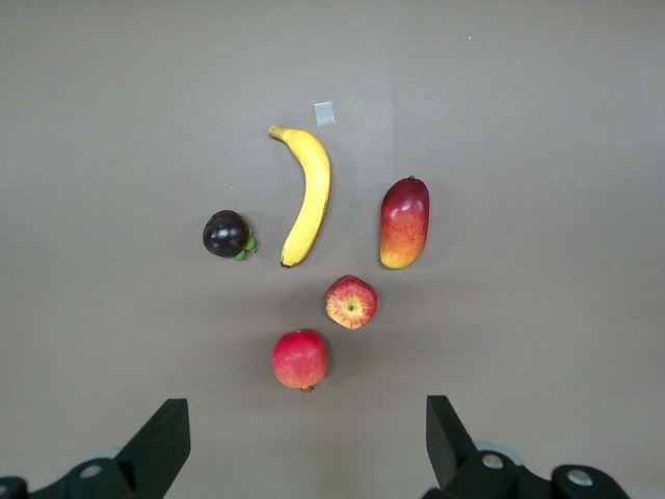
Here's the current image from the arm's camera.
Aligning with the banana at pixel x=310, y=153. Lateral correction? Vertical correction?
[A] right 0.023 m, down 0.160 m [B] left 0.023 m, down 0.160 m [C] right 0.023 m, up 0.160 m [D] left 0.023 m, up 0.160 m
D
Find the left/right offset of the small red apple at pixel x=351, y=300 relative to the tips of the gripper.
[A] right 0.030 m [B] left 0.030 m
A
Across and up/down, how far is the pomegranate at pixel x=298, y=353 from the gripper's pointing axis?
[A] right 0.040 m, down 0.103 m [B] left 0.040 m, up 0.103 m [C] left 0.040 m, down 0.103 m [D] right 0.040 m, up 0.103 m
C
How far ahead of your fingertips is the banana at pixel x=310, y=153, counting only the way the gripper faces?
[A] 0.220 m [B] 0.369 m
B
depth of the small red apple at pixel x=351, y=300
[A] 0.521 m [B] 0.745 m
A
